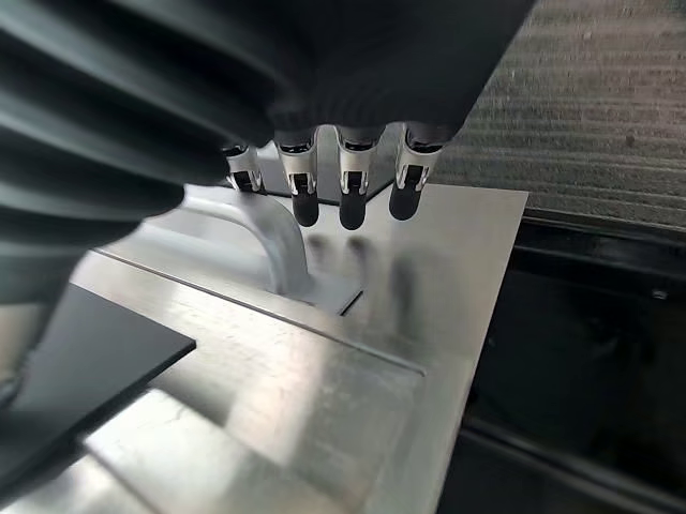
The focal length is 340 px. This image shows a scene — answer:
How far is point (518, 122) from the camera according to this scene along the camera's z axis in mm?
478

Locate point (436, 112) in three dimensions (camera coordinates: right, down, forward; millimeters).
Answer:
(28, -41, 85)

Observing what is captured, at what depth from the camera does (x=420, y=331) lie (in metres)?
0.128

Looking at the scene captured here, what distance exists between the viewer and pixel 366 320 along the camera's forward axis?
0.135 m

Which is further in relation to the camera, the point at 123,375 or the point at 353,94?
the point at 123,375

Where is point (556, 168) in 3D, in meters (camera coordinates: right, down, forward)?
(0.327, -0.151, 0.479)

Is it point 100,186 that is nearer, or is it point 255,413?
point 100,186

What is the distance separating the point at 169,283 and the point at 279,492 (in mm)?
115

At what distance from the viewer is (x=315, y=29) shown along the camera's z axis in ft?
0.209

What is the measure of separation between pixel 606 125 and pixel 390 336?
19.76 inches

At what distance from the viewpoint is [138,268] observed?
0.597 ft

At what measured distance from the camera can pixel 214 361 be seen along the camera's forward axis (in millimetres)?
126

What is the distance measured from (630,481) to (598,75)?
0.461 meters

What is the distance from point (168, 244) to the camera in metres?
0.202

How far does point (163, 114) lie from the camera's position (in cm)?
6.2

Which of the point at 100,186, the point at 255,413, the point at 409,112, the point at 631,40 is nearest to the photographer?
the point at 100,186

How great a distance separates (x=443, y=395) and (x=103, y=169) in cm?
10.2
